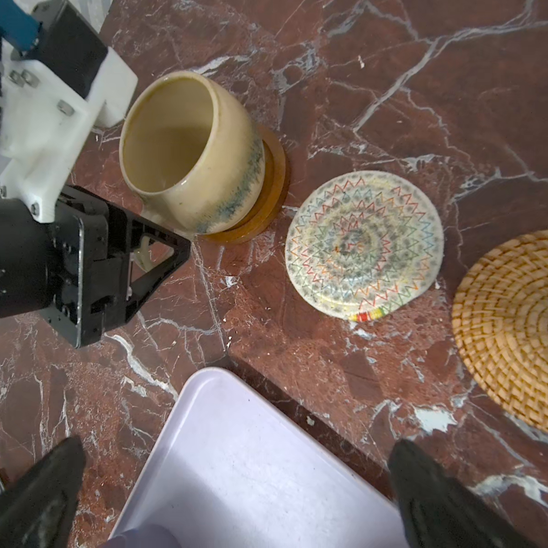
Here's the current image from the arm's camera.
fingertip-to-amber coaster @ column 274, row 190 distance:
205mm
